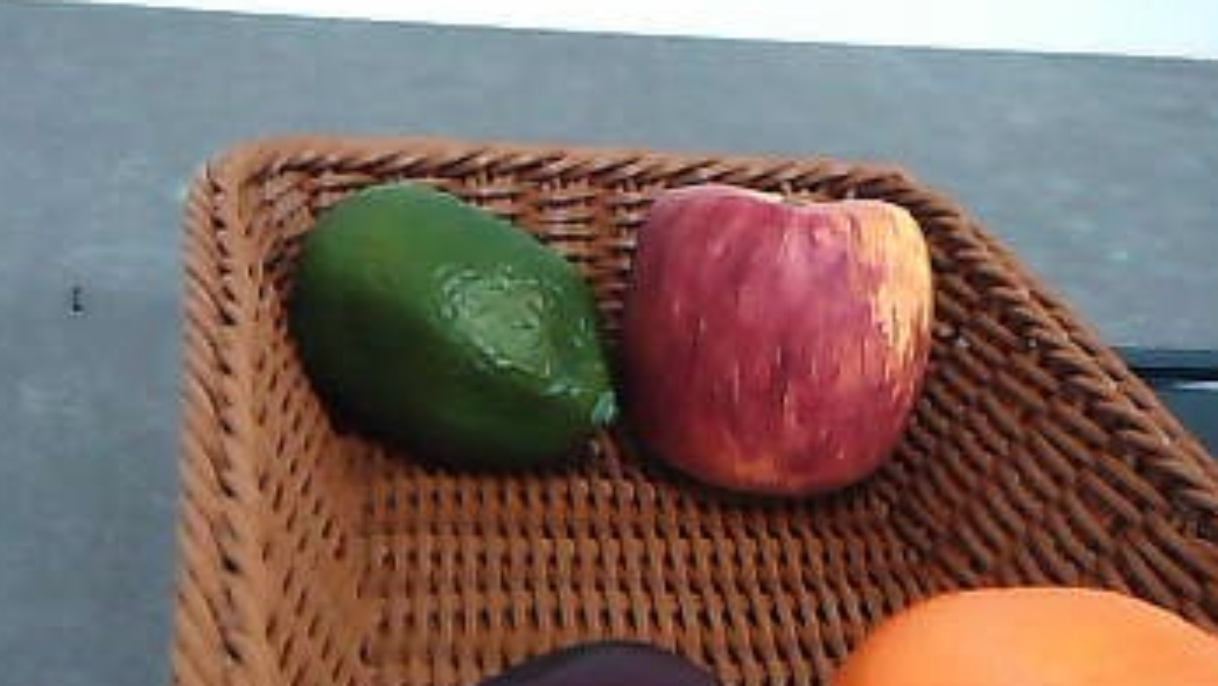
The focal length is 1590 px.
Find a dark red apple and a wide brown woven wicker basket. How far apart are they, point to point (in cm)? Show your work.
Dark red apple: pixel (775, 313), depth ≈ 33.7 cm
Wide brown woven wicker basket: pixel (355, 582), depth ≈ 33.1 cm
Difference in the image plane ≈ 10.5 cm
Depth difference = 33.7 − 33.1 = 0.6 cm
Distance = √(difference in the image plane² + depth difference²) = √(10.5² + 0.6²) = 10.5 cm
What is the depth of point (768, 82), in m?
0.695
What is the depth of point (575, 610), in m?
0.336
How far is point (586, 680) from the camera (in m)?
0.221
